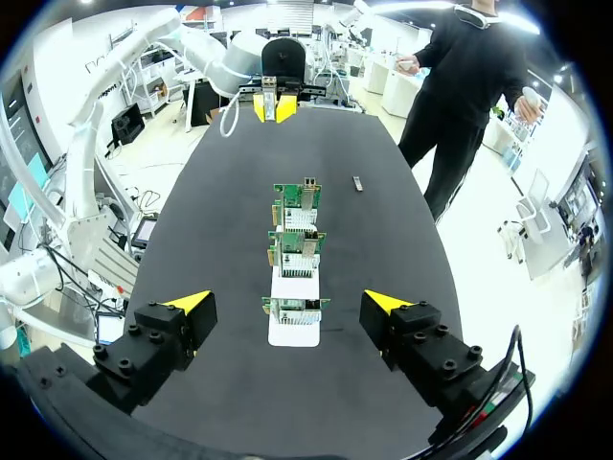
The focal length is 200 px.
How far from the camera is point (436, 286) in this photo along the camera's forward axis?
324mm

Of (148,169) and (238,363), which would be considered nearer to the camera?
(238,363)

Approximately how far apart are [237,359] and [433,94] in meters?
1.161

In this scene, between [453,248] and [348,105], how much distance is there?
2163 mm

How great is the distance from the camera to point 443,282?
1.073 ft

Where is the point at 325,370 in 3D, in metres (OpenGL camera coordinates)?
(0.047, -0.228, -0.251)

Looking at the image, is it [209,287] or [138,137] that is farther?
[138,137]

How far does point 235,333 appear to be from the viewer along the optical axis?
284mm

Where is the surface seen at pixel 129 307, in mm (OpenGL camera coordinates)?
(-336, -170, -283)

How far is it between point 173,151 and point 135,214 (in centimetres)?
94.3

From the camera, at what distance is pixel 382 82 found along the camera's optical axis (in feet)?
9.590

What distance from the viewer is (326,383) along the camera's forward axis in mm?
237

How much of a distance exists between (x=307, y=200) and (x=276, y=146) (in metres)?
0.355

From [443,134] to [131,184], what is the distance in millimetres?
2603

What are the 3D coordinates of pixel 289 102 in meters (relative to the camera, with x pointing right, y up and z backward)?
(-0.006, 0.149, -0.217)

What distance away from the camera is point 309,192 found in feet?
0.873

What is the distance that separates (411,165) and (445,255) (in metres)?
0.882

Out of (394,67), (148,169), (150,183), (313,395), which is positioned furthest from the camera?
(394,67)

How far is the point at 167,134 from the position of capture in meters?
2.137

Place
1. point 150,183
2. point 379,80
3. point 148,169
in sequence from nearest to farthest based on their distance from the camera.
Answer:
point 150,183, point 148,169, point 379,80

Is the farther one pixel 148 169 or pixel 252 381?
pixel 148 169

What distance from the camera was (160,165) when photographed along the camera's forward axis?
5.758 ft

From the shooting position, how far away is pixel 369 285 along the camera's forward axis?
1.097 feet
